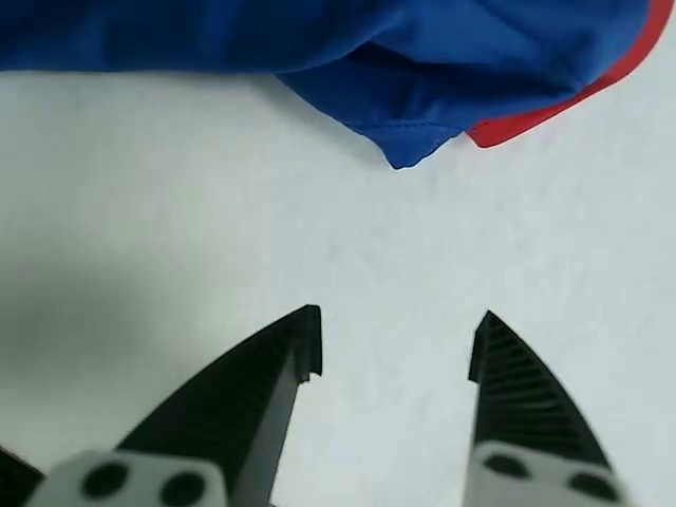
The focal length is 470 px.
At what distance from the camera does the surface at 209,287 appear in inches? Roughly 8.3 in.
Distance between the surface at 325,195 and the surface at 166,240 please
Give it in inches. Roughly 2.8 in.
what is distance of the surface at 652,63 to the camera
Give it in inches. Roughly 8.2 in.
